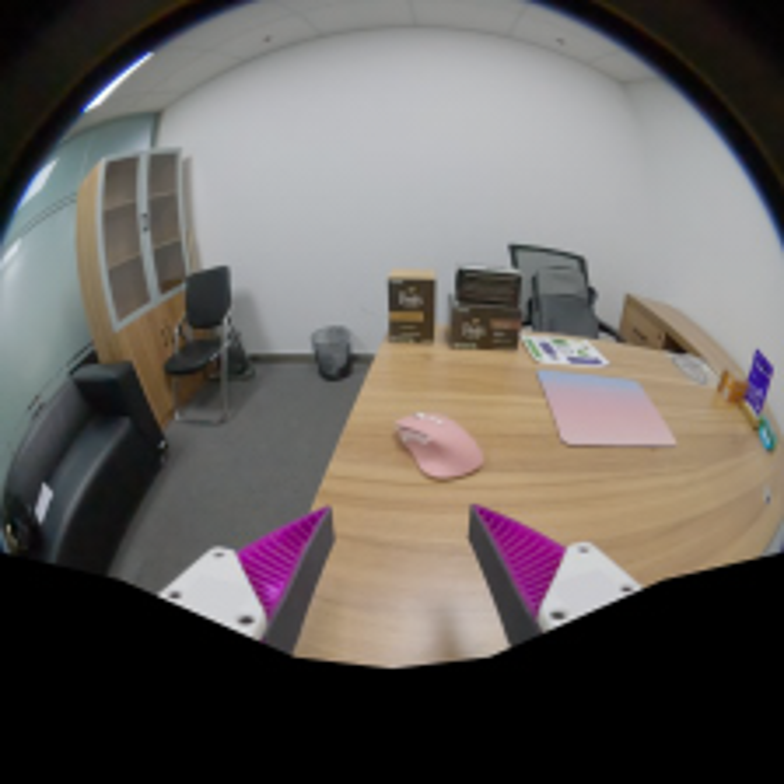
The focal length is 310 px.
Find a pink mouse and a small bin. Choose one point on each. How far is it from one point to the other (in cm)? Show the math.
Pink mouse: pixel (439, 446), depth ≈ 37.9 cm
Small bin: pixel (334, 351), depth ≈ 180.2 cm
Offset in the image plane ≈ 50.9 cm
Depth offset = 180.2 - 37.9 = 142.3 cm
Total distance = sqrt(offset in the image plane^2 + depth offset^2) = sqrt(50.9^2 + 142.3^2) = 151.1 cm
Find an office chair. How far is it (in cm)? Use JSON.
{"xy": [551, 281], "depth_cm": 117.6}
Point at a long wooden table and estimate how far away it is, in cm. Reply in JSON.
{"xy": [526, 474], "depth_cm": 34.6}
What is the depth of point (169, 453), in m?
1.347
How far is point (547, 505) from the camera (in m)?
0.303
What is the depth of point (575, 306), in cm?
117.0
